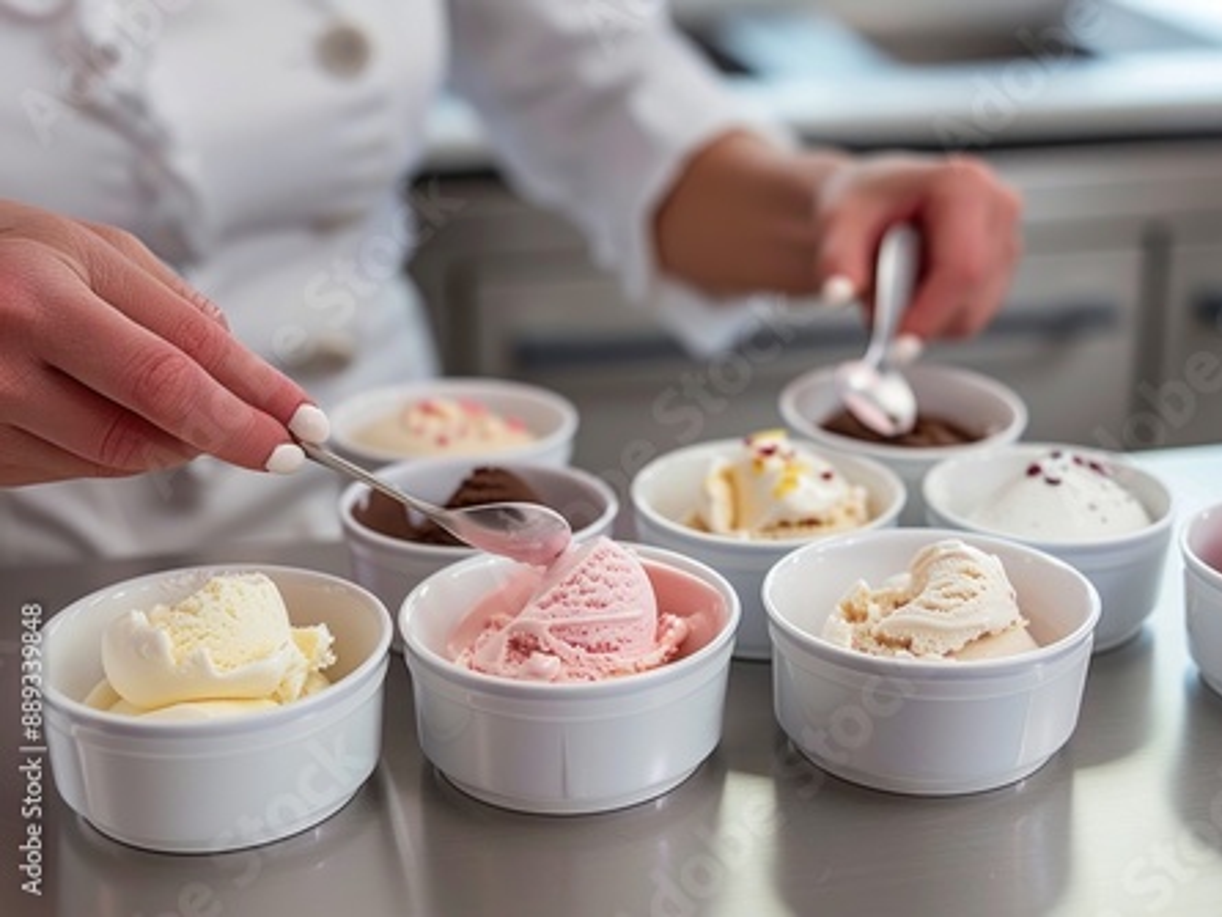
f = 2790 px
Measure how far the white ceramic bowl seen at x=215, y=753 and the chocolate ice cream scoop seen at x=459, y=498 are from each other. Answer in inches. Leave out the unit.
7.0
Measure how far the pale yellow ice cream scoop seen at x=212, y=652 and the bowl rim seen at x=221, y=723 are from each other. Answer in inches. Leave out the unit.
1.3
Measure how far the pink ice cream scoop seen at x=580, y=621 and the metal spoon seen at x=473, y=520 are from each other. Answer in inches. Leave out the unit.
2.4
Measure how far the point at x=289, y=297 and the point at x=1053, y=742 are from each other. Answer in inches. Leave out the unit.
17.3
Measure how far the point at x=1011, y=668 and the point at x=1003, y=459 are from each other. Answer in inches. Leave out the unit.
6.9
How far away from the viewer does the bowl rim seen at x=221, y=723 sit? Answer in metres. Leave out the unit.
0.737
